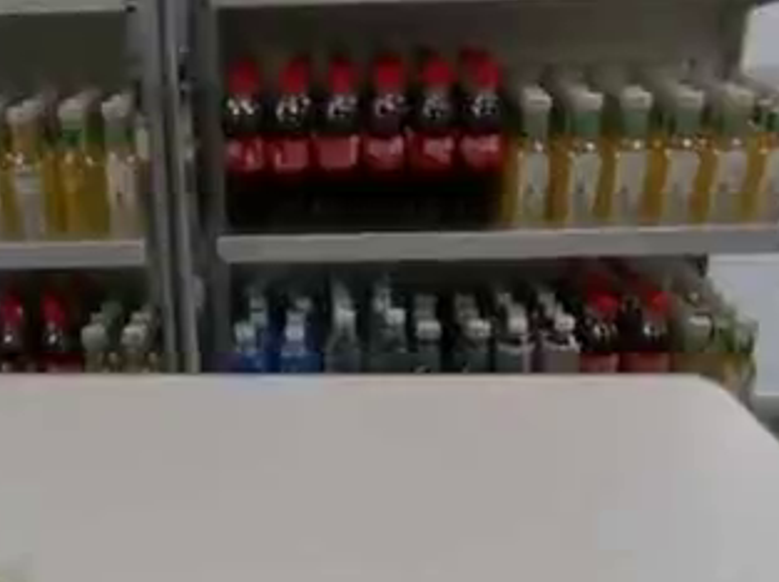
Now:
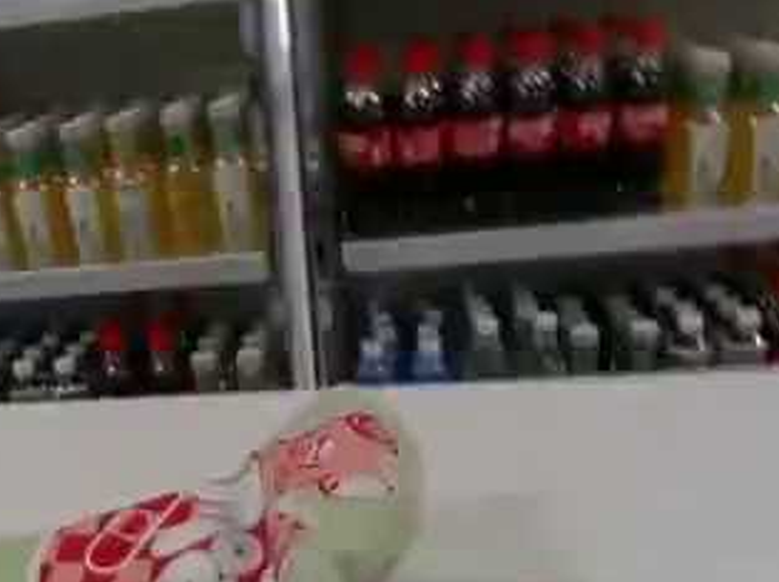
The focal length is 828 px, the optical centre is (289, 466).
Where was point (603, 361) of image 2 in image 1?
[446, 355]
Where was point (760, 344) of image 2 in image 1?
[574, 346]
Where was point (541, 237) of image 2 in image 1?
[390, 243]
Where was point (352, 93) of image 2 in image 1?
[232, 102]
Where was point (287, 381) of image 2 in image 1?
[162, 354]
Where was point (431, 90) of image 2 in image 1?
[301, 106]
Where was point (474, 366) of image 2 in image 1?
[333, 353]
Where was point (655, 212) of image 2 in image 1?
[488, 228]
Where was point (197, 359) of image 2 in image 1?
[87, 332]
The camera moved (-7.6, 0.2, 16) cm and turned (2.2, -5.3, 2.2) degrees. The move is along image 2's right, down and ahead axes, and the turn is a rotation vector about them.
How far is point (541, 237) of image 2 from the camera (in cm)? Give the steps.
In image 1: (390, 243)
Lens distortion: small
Without the rotation = (390, 243) rotated by (-2.2, 5.3, -2.2) degrees = (459, 268)
Disparity in x = 459 - 541 = -82 px
Pixels from centre = 459 - 289 = 170 px
Depth = (focal length * move right - pixels from centre * move ahead) / disparity = (828 * (-7.6) - 170 * 16) / (-82) = (-6292.8 - 2720) / (-82) = -9012.8 / (-82) = 109.9 cm
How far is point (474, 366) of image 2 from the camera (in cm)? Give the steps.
In image 1: (333, 353)
Lens distortion: small
Without the rotation = (333, 353) rotated by (-2.2, 5.3, -2.2) degrees = (406, 381)
Disparity in x = 406 - 474 = -68 px
Pixels from centre = 406 - 289 = 117 px
Depth = (focal length * move right - pixels from centre * move ahead) / disparity = (828 * (-7.6) - 117 * 16) / (-68) = (-6292.8 - 1872) / (-68) = -8164.8 / (-68) = 120.1 cm
